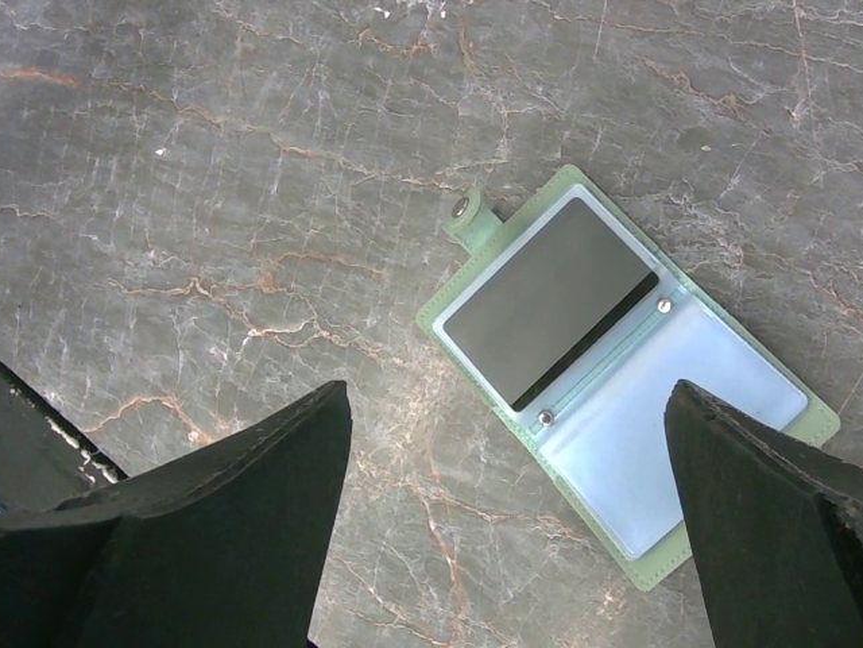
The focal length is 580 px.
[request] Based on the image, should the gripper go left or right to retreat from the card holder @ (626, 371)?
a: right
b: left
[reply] b
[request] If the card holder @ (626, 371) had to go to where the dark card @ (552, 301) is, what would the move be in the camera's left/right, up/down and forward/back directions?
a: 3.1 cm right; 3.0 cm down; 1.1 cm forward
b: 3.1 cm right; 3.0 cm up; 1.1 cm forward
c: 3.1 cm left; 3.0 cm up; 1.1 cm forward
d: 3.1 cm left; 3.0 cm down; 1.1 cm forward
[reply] c
